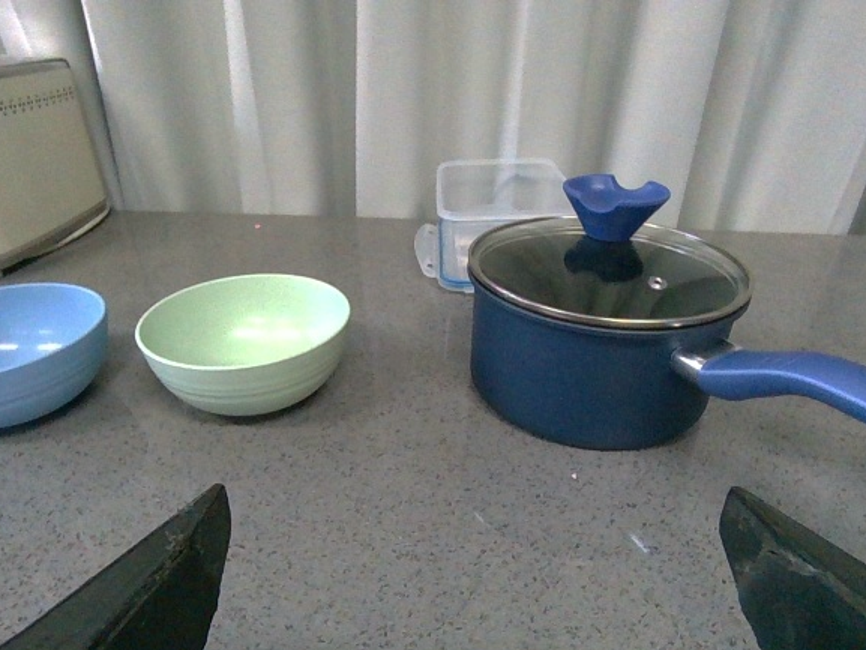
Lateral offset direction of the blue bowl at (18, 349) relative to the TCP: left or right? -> Left
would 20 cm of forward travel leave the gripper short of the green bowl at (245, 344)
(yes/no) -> Yes
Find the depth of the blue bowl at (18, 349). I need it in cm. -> 42.4 cm
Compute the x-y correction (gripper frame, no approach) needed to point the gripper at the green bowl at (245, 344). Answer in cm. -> Left by 13.0 cm, then down by 13.0 cm
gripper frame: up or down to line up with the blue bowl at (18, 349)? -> Down
